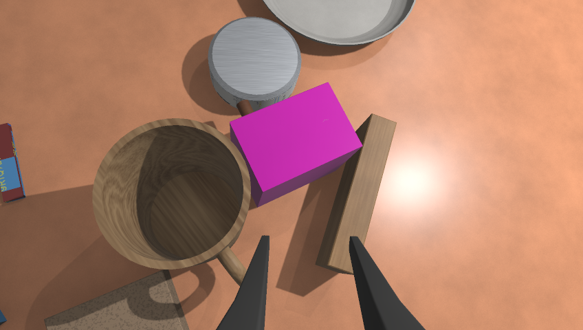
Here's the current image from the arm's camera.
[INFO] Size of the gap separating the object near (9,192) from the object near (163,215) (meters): 0.098
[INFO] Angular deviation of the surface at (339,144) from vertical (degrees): 90
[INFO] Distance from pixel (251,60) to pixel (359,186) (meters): 0.148
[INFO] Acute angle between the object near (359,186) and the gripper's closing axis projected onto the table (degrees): 72
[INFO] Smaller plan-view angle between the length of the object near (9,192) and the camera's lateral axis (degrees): 71
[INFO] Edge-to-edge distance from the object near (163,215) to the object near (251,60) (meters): 0.062
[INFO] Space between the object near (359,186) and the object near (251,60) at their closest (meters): 0.073
